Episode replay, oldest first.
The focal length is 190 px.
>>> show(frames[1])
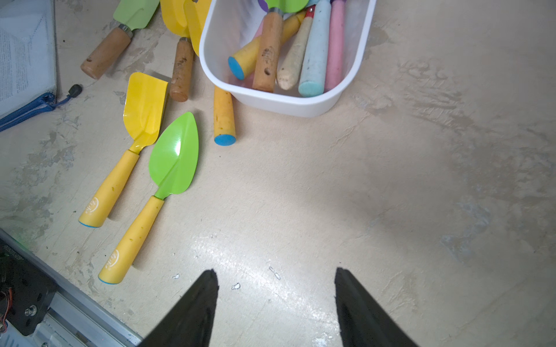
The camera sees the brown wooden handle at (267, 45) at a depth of 8.5 inches.
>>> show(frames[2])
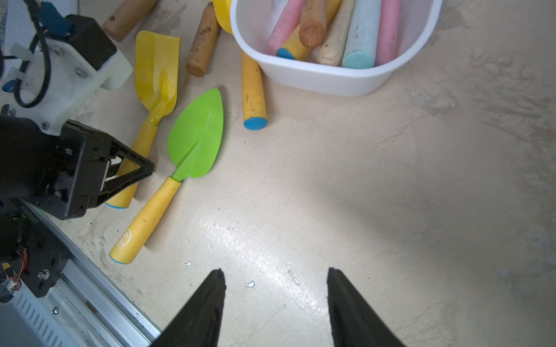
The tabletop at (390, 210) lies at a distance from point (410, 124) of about 3.3 inches.
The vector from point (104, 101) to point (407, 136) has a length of 15.9 inches.
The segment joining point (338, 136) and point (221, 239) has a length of 6.8 inches.
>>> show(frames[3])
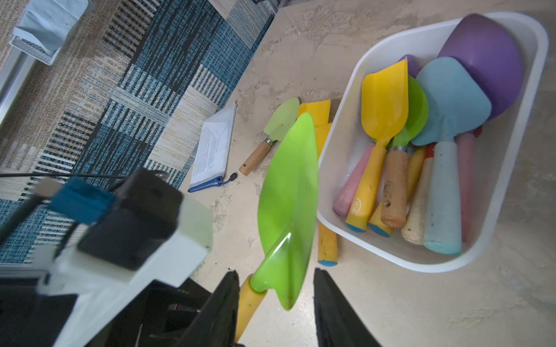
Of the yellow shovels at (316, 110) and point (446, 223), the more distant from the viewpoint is the yellow shovels at (316, 110).
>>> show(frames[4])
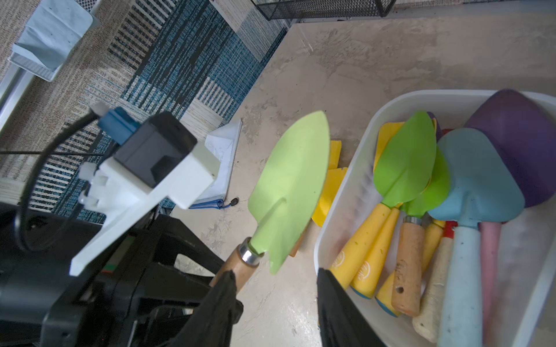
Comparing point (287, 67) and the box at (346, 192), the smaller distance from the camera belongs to the box at (346, 192).
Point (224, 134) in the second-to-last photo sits 22.2 inches from the camera.
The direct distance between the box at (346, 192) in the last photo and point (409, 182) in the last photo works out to 2.7 inches.
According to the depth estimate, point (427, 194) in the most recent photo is 8.4 inches from the camera.
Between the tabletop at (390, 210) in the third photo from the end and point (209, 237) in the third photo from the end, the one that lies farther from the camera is point (209, 237) in the third photo from the end.
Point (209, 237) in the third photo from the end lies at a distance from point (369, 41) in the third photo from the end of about 9.6 inches.
